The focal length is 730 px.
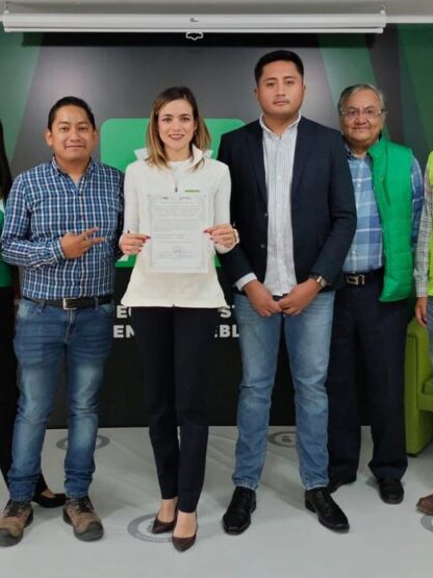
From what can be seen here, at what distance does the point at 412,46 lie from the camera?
4022mm

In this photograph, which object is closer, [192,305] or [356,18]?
[192,305]

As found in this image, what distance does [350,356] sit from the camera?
307cm

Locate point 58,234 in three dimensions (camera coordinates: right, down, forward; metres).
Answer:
(-0.55, -0.19, 2.52)

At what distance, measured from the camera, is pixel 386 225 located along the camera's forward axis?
291cm

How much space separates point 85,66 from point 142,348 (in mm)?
2124

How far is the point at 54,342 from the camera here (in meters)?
2.60

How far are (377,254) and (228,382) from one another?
1.53 m

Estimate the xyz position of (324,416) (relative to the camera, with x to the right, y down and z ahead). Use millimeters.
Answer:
(407, 476, 2798)

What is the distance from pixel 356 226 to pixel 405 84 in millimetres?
1607

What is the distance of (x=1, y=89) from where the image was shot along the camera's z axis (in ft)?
13.1

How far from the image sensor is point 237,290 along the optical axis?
270cm

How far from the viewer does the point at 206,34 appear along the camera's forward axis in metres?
3.95

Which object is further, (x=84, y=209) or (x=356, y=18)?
(x=356, y=18)

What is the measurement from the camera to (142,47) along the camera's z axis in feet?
13.1

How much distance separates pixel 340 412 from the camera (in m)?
3.12

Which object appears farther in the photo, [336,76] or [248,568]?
[336,76]

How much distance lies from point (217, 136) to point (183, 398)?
1933mm

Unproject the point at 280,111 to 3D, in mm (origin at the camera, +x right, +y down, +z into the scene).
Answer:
(232, -642, 2601)

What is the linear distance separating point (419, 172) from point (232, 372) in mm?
1685

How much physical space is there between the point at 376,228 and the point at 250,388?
815 mm
